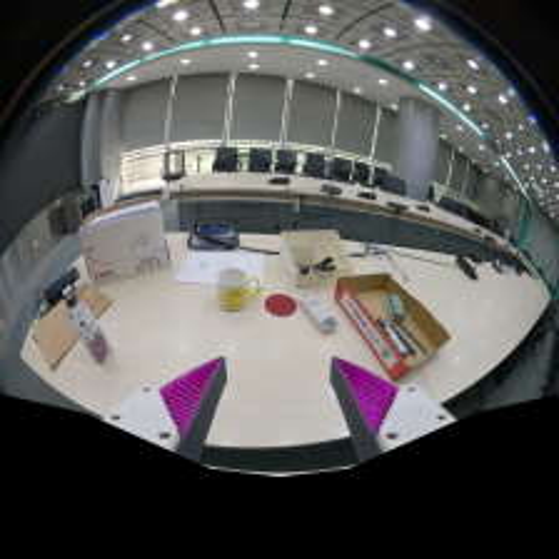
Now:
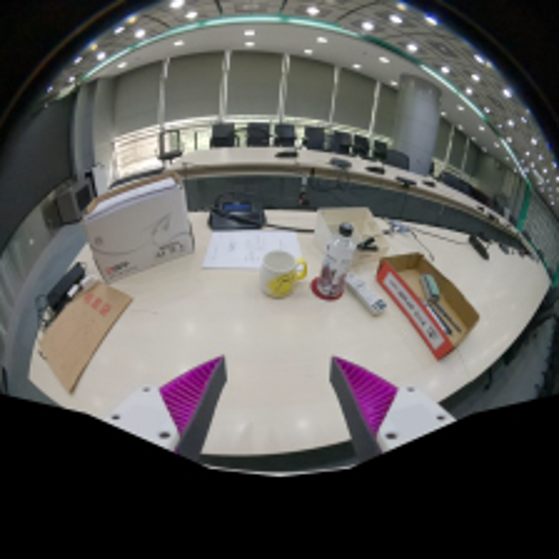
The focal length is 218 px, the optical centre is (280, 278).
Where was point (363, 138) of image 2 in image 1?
[363, 165]
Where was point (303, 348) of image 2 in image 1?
[243, 355]
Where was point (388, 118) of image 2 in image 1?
[387, 143]
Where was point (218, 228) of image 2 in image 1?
[195, 248]
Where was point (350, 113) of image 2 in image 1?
[351, 139]
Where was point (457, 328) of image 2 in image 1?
[423, 348]
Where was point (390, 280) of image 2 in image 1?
[346, 299]
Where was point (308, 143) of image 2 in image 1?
[307, 170]
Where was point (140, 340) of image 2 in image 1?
[113, 335]
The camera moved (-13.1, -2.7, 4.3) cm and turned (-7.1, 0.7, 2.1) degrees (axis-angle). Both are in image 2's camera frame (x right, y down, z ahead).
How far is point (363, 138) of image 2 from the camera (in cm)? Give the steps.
Same point in image 1: (363, 165)
Lens distortion: too large to triangulate
Estimated depth ≈ 452.7 cm
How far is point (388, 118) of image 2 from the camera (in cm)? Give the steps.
Same point in image 1: (387, 143)
Lens distortion: too large to triangulate
Estimated depth ≈ 438.1 cm
